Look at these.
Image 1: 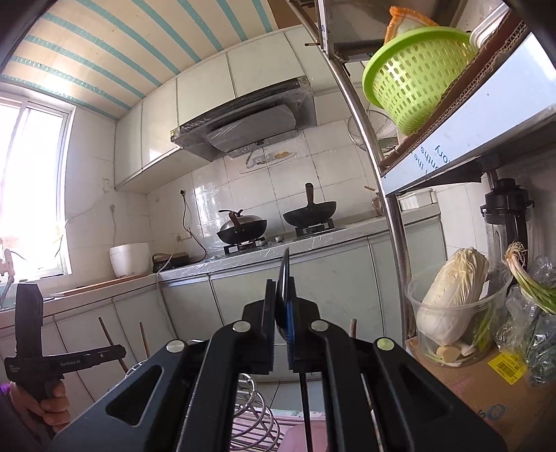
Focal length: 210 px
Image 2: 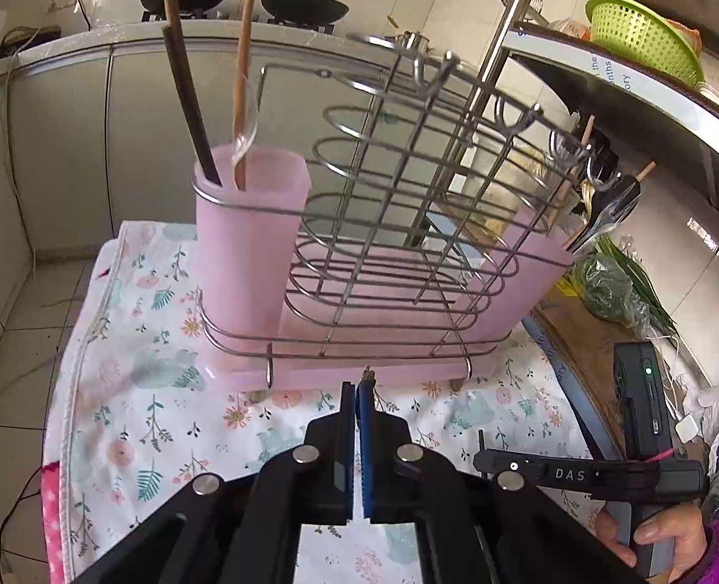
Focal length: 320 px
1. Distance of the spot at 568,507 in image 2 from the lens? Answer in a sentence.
The range from the camera to the spot at 568,507 in image 2 is 21.7 centimeters.
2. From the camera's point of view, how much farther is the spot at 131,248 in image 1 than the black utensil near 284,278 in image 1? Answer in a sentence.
Compared with the black utensil near 284,278 in image 1, the spot at 131,248 in image 1 is farther from the lens by 106.4 centimeters.
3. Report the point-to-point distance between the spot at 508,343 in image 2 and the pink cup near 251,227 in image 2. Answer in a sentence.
The distance of the spot at 508,343 in image 2 from the pink cup near 251,227 in image 2 is about 33.2 centimeters.
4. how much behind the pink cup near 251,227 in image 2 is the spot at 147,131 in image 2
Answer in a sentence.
The depth of the spot at 147,131 in image 2 exceeds that of the pink cup near 251,227 in image 2 by 54.0 centimeters.
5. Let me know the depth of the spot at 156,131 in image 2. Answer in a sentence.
The camera depth at the spot at 156,131 in image 2 is 69.4 centimeters.
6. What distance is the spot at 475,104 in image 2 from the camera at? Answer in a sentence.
From the lens, the spot at 475,104 in image 2 is about 50.8 centimeters away.
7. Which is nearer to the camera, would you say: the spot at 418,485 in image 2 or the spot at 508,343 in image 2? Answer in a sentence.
Weighing the spot at 418,485 in image 2 against the spot at 508,343 in image 2 for camera distance, the nearer is the spot at 418,485 in image 2.
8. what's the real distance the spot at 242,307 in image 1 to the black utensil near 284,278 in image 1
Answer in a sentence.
As the crow flies, the spot at 242,307 in image 1 to the black utensil near 284,278 in image 1 is 97.8 centimeters.
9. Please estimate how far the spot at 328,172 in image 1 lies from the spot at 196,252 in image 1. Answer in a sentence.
The spot at 328,172 in image 1 and the spot at 196,252 in image 1 sit about 122.5 centimeters from each other.
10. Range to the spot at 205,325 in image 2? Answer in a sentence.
Measured from the camera, the spot at 205,325 in image 2 is 21.3 centimeters away.
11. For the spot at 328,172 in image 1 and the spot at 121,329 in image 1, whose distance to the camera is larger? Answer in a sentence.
Given the spot at 328,172 in image 1 and the spot at 121,329 in image 1, the farther one from the lens is the spot at 328,172 in image 1.
